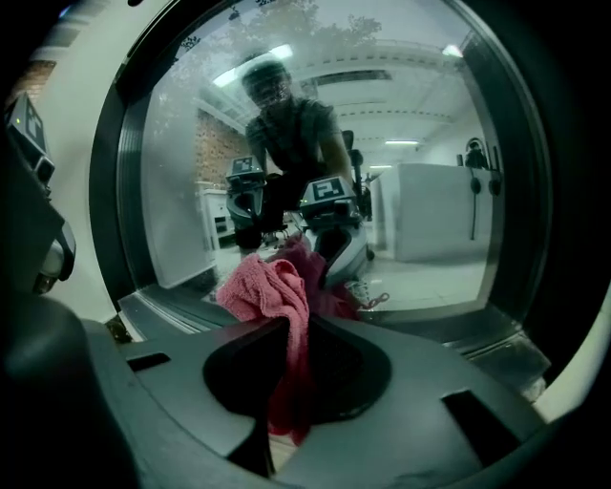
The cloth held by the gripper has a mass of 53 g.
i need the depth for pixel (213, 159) 2.14 m
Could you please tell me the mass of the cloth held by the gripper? The cloth has a mass of 53 g.
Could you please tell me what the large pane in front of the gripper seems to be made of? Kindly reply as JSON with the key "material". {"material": "glass"}
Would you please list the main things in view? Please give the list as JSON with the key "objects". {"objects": ["gripper", "cloth", "window", "window frame", "reflection of a person", "ceiling lights", "brick wall"]}
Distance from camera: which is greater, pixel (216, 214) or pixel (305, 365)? Pixel (216, 214)
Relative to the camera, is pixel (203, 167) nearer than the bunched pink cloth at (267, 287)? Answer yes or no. No
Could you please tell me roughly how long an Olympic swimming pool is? An Olympic swimming pool is 50 metres long.
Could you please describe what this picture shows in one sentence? A gripper holds a pinkish-red cloth up against a dark-framed window, which reflects a person and a bright room.
